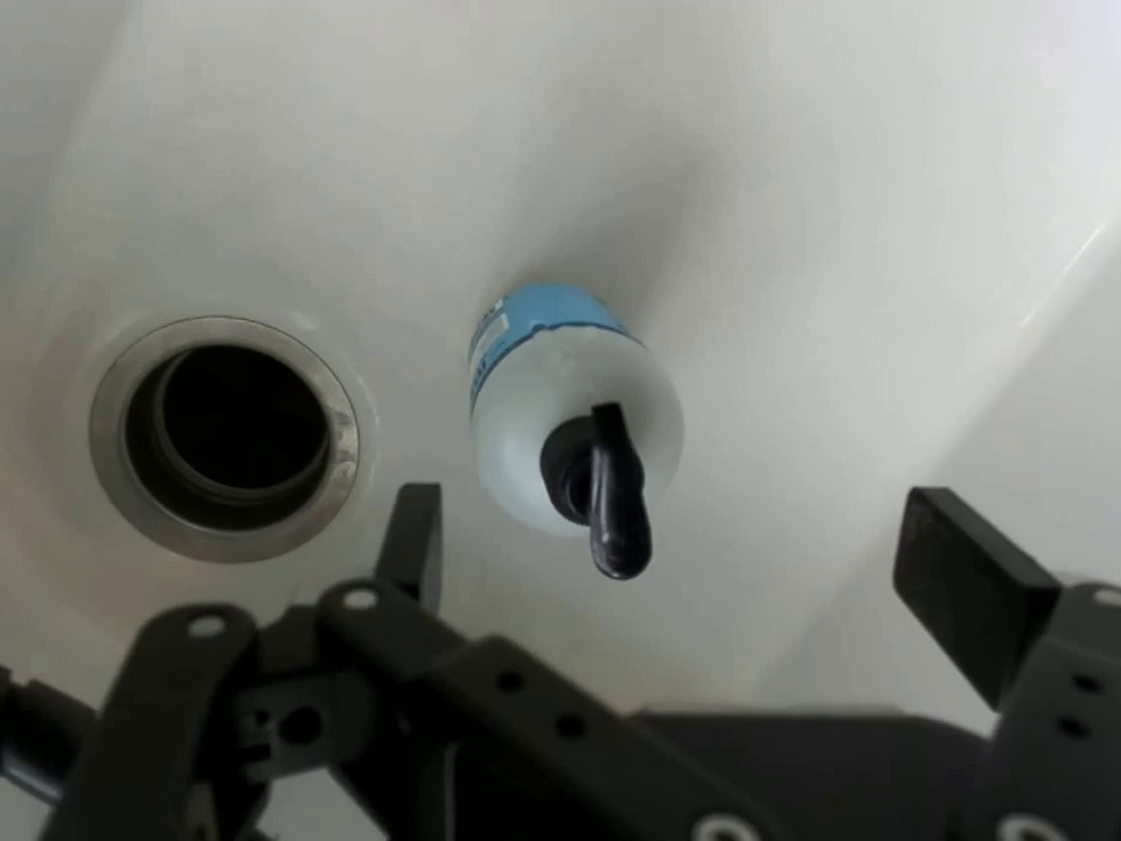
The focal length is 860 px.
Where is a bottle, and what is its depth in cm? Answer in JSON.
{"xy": [562, 451], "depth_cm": 22.5}
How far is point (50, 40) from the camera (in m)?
0.307
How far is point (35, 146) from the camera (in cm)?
32.1
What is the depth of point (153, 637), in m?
0.106
